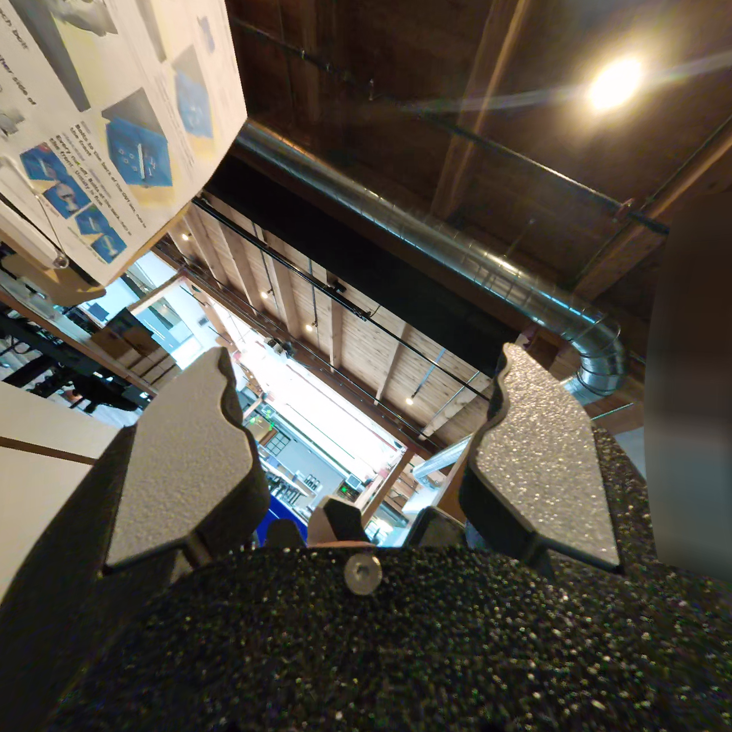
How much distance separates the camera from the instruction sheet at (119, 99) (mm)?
335

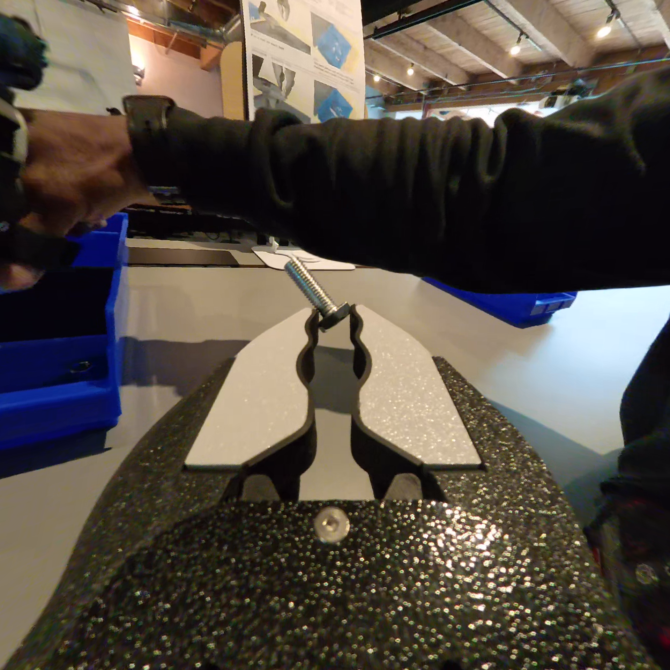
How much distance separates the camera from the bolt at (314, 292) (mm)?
132

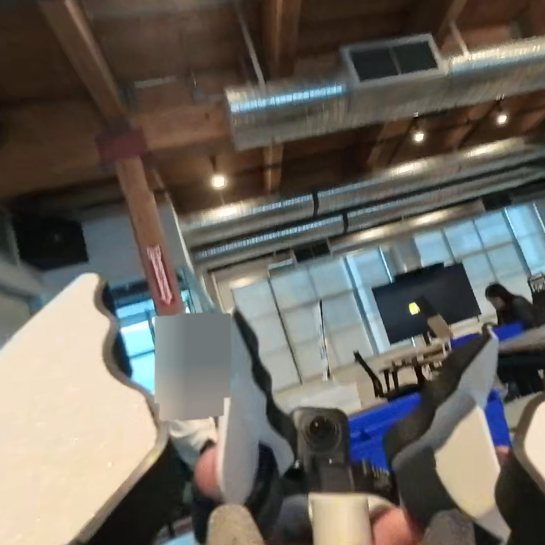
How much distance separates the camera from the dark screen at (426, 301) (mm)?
3820

